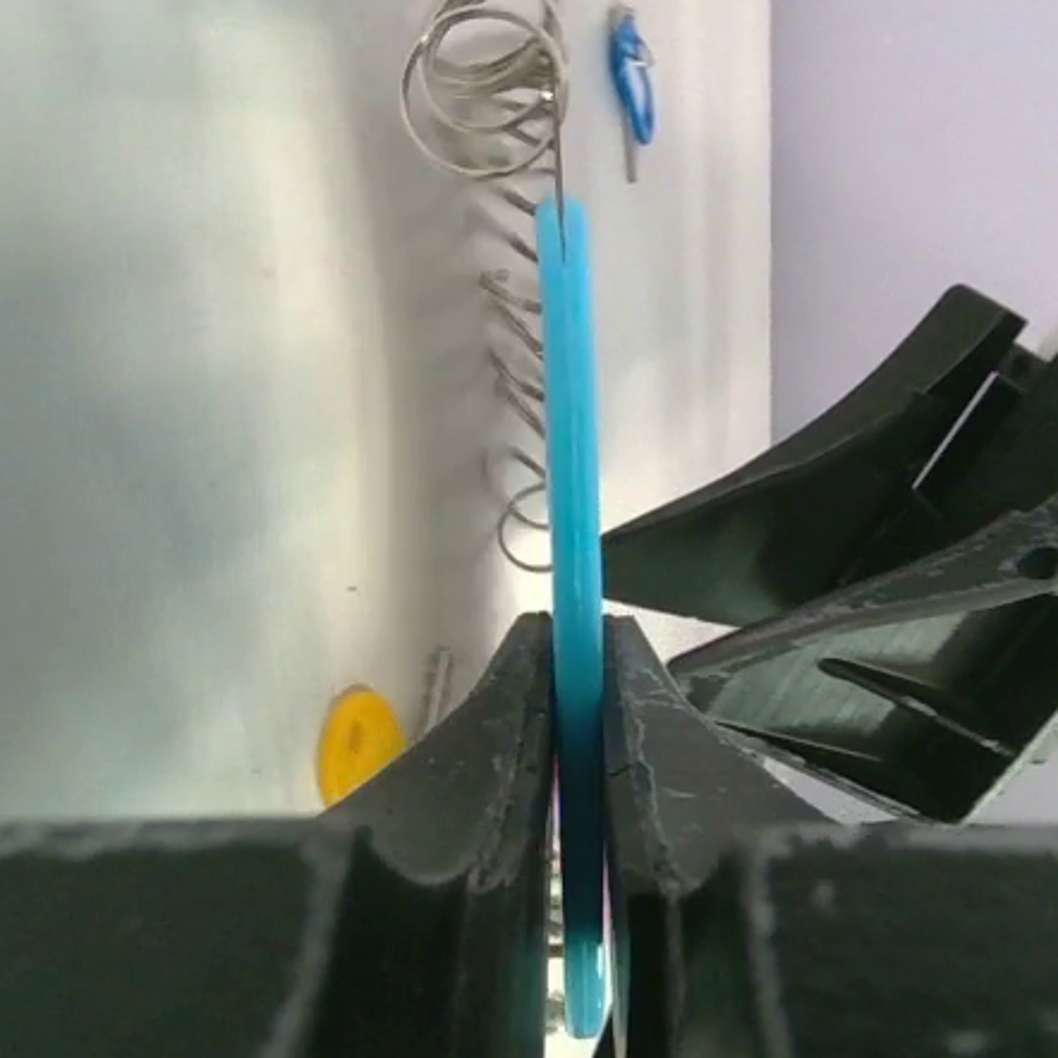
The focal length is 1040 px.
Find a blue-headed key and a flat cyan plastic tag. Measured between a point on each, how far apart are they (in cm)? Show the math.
Blue-headed key: at (633, 73), depth ≈ 32.1 cm
Flat cyan plastic tag: at (568, 534), depth ≈ 11.8 cm
Offset in the image plane ≈ 14.2 cm
Depth offset = 32.1 − 11.8 = 20.3 cm
Total distance = √(offset in the image plane² + depth offset²) = √(14.2² + 20.3²) = 24.8 cm
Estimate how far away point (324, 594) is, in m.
0.166
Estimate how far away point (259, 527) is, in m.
0.148
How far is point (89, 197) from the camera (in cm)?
11.4
